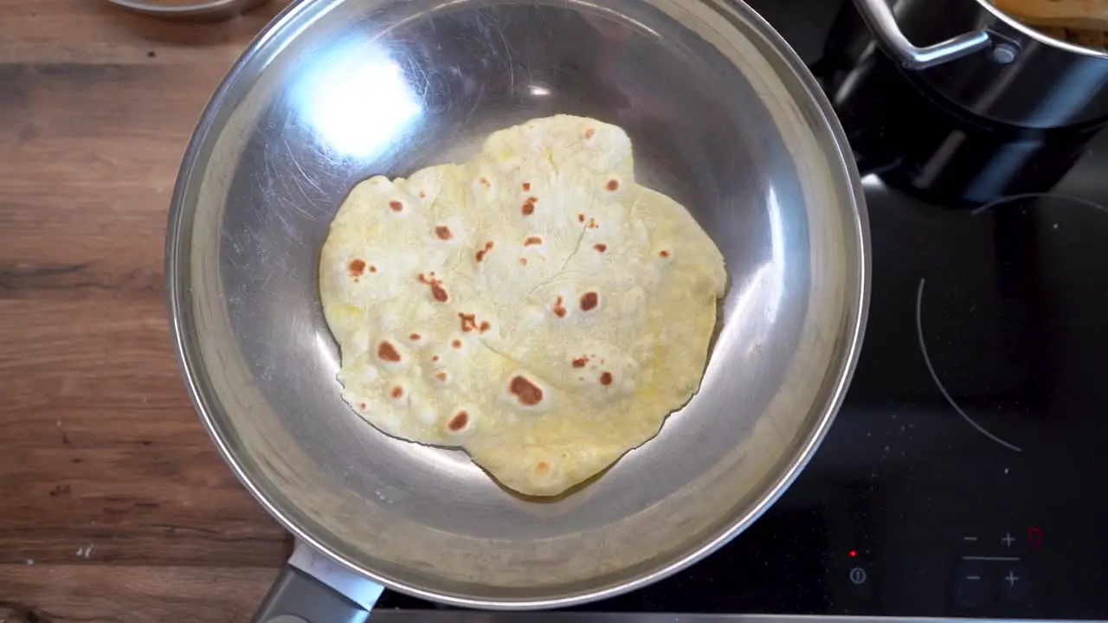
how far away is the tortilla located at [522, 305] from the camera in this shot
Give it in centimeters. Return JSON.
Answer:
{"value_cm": 47.0}
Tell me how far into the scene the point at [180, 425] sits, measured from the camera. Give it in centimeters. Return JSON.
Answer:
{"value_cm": 47.2}
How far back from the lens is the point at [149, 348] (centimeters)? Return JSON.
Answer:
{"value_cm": 48.1}
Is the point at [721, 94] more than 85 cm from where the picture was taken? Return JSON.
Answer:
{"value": false}
